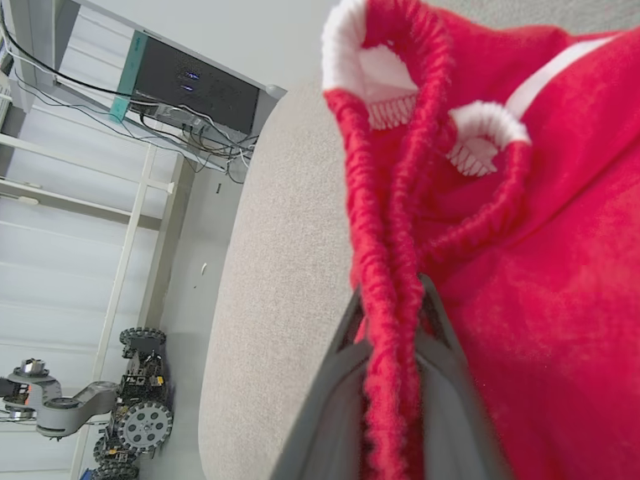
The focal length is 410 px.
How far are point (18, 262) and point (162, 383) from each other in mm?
991

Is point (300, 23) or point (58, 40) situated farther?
point (58, 40)

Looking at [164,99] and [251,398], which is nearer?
[251,398]

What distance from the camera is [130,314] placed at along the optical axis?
2373 millimetres

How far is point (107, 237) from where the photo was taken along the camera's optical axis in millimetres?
2347

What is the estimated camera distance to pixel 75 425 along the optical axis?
177.1cm

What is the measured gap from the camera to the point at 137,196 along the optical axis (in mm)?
2370

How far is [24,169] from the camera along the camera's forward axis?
221.3cm

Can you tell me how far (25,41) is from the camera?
1066mm

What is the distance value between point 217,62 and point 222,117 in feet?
2.357

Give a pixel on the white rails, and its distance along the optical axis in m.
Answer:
[47, 201], 2.253 m

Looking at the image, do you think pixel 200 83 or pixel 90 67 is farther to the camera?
pixel 90 67

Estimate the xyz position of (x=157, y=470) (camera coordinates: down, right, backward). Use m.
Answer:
(1.025, -0.716, -1.924)

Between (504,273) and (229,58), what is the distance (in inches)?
34.64

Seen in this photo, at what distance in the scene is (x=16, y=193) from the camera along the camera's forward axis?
2207 mm

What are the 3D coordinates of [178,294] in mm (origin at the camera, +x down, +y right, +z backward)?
(278, -699, -2203)

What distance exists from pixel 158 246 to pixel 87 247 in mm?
326

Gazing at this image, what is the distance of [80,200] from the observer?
7.548ft
